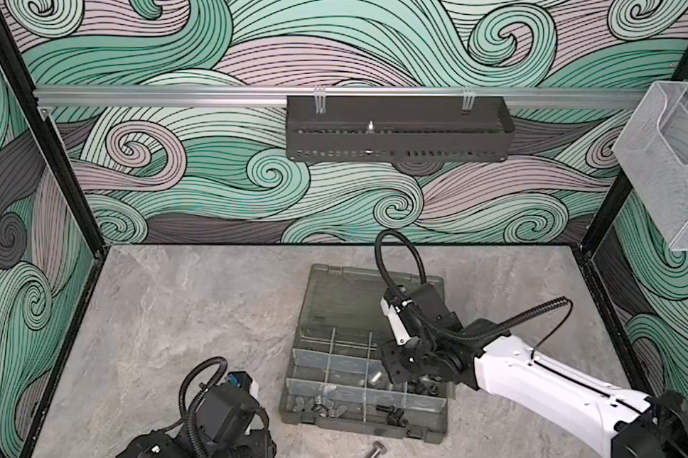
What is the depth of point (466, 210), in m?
1.212
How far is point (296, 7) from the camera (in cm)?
86.6
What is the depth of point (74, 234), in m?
1.181
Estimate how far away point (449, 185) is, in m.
1.159
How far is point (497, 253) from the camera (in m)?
1.235
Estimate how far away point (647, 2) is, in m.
0.855
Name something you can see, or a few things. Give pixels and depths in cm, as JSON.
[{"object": "silver wing nut", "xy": [324, 407], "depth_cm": 95.4}, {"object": "black hex bolt", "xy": [396, 416], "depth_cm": 93.9}]
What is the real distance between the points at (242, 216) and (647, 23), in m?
0.874
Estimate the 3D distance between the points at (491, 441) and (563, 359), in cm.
24.8
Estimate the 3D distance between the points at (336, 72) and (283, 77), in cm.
9.9
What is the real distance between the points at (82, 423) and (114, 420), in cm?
5.9
